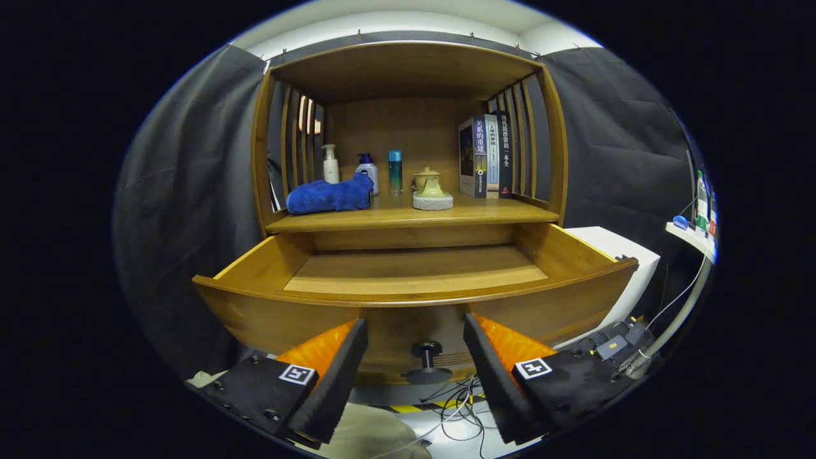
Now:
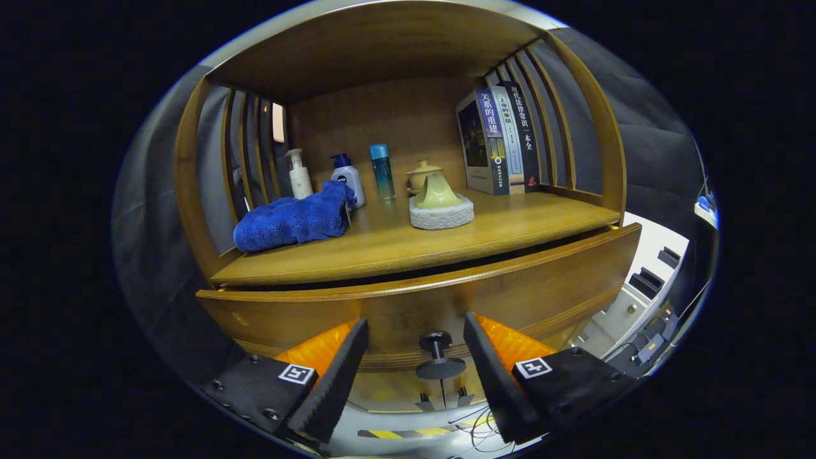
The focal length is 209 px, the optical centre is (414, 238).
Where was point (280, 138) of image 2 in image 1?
[318, 132]
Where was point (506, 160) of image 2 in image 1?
[486, 173]
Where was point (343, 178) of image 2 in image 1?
[365, 172]
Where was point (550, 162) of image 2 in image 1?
[520, 177]
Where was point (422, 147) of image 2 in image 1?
[428, 156]
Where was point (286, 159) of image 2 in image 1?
[322, 151]
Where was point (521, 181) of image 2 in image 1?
[496, 189]
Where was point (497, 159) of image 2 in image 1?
[480, 171]
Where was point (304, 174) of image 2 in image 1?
[335, 165]
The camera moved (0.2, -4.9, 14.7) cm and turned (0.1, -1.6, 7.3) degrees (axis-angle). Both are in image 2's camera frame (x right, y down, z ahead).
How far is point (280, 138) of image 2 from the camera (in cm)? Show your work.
Match in image 1: (318, 132)
Lens distortion: too large to triangulate
Depth by eye ≈ 36.7 cm
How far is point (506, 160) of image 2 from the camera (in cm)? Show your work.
Match in image 1: (486, 173)
Lens distortion: too large to triangulate
Depth by eye ≈ 33.1 cm
